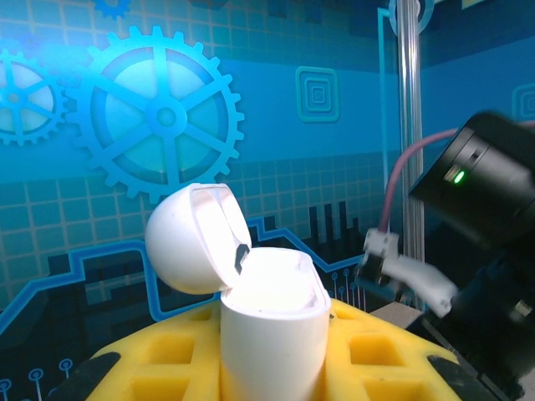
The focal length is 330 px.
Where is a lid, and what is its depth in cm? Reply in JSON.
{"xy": [201, 258], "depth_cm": 5.9}
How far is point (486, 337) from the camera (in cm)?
19.7
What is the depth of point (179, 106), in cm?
55.5
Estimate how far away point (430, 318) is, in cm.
21.1
